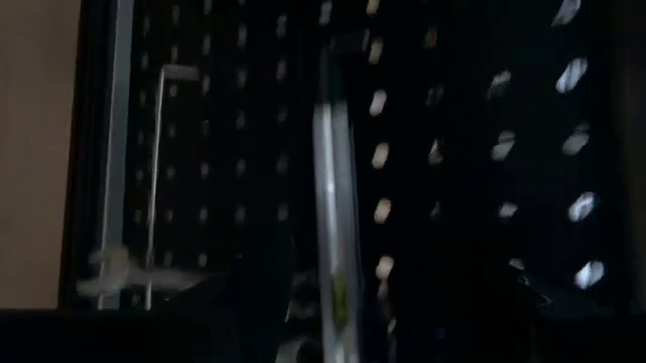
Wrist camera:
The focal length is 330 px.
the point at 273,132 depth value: 22.0cm
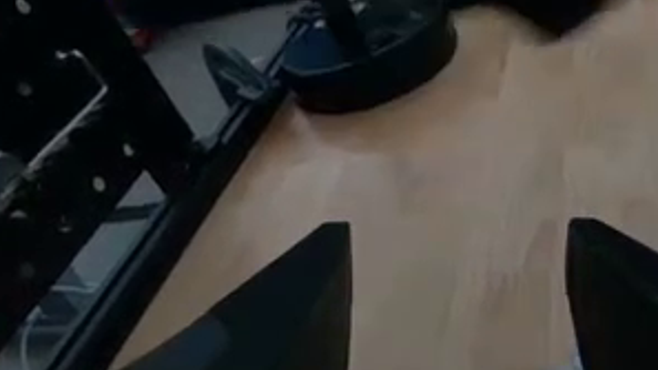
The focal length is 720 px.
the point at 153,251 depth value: 42.3cm
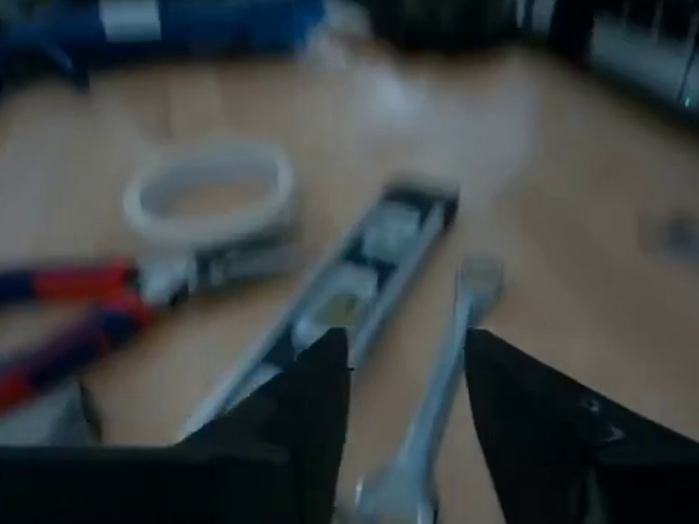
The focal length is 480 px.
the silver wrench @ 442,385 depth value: 18.9cm
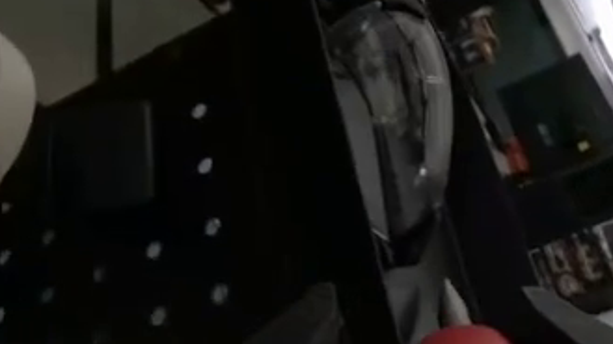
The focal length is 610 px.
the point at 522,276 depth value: 30.9cm
